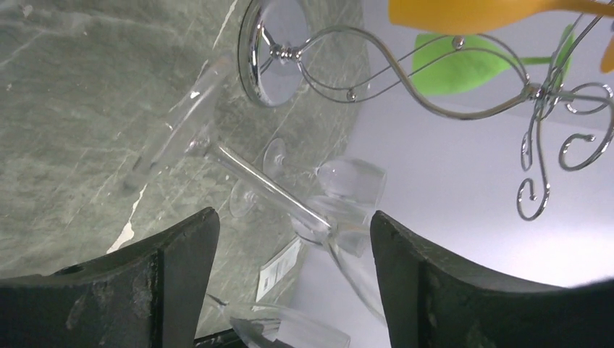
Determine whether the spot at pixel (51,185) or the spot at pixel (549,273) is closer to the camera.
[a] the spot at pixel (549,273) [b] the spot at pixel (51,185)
b
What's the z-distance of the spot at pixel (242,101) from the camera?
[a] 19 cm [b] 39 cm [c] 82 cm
b
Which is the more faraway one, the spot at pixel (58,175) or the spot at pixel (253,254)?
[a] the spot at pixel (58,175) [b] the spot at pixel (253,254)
b
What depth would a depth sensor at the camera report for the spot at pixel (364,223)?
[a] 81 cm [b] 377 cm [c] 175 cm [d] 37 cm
d
